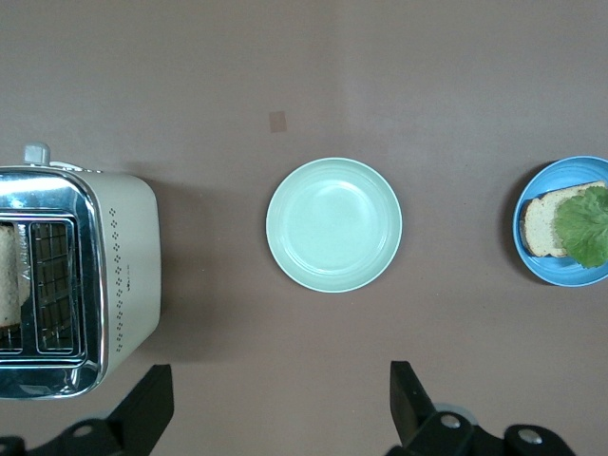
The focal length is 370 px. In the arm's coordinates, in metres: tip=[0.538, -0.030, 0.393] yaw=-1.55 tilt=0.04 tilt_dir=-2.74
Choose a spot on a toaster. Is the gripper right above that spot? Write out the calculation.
Toaster: at (81, 237)
Spot straight below the gripper: (296, 240)
Error right in the image ≈ -0.216 m
Error up in the image ≈ 0.033 m
Image right, in the arm's axes = (cos(yaw), sin(yaw)) = (cos(-1.55), sin(-1.55)) = (0.021, -1.000)
Image up, in the arm's axes = (-sin(yaw), cos(yaw)) = (1.000, 0.021)
Move = error right × image right + error up × image up = -0.216 × (0.021, -1.000) + 0.033 × (1.000, 0.021) = (0.028, 0.217) m
New position = tip + move = (0.538, -0.030) + (0.028, 0.217) = (0.566, 0.187) m
Length of the move = √(0.028² + 0.217²) = 0.219 m
Lined up (within 0.02 m)? 0.219 ≥ 0.02, so no
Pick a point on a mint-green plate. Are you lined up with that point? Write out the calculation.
Mint-green plate: at (334, 213)
Spot straight below the gripper: (296, 240)
Error right in the image ≈ 0.059 m
Error up in the image ≈ 0.040 m
Image right, in the arm's axes = (cos(yaw), sin(yaw)) = (cos(-1.55), sin(-1.55)) = (0.021, -1.000)
Image up, in the arm's axes = (-sin(yaw), cos(yaw)) = (1.000, 0.021)
Move = error right × image right + error up × image up = 0.059 × (0.021, -1.000) + 0.040 × (1.000, 0.021) = (0.041, -0.058) m
New position = tip + move = (0.538, -0.030) + (0.041, -0.058) = (0.579, -0.088) m
Length of the move = √(0.041² + (-0.058)²) = 0.071 m
Lined up (within 0.02 m)? 0.071 ≥ 0.02, so no
